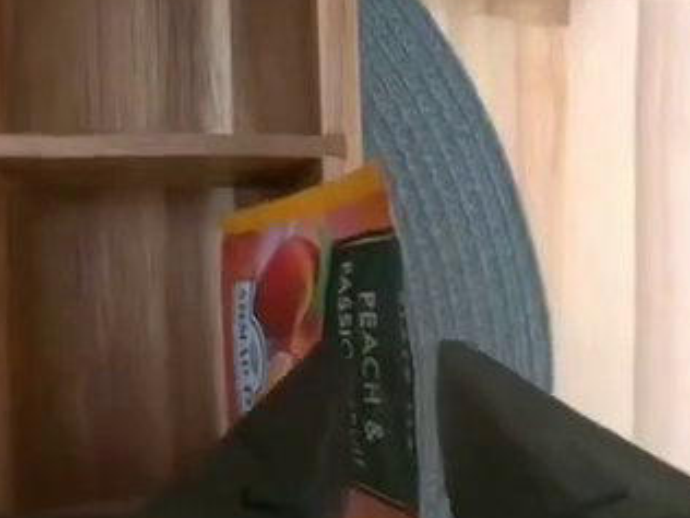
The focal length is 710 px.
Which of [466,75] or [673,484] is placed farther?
[466,75]

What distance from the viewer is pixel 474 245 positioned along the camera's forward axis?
19.5 cm

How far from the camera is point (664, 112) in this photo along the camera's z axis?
8.34 inches

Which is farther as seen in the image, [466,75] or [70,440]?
[466,75]

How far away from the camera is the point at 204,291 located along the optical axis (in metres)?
0.171

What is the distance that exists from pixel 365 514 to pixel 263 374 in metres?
0.039

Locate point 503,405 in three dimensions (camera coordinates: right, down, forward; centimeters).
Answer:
(1.8, 1.7, 8.2)

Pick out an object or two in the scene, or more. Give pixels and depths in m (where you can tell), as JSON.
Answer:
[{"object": "orange tea sachet", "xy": [319, 344], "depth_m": 0.101}, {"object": "wooden tray", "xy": [143, 180]}]

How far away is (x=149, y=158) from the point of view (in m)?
0.129

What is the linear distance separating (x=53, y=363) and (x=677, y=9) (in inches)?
7.99

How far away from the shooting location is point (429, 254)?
192mm

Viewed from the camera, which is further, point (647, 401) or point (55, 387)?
point (647, 401)

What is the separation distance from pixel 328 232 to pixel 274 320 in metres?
0.025

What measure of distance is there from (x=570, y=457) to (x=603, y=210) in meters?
0.150

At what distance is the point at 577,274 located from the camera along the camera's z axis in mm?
203

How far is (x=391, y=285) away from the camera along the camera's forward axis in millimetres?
108

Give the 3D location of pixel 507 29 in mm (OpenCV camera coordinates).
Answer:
(47, -66, 202)

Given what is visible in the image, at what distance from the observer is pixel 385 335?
0.109 metres
